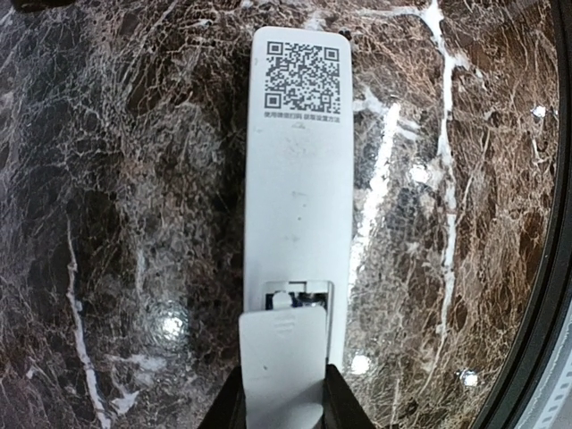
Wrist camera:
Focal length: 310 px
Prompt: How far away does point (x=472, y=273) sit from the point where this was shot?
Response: 12.9 cm.

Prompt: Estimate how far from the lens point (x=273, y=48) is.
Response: 9.3 cm.

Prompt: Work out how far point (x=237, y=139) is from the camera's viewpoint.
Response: 11.4 cm.

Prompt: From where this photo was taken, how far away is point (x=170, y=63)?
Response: 11.0 cm.

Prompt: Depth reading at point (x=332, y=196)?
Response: 9.7 cm.

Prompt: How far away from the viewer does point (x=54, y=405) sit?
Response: 10.9 cm.

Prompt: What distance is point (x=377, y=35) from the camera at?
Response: 11.9 cm.

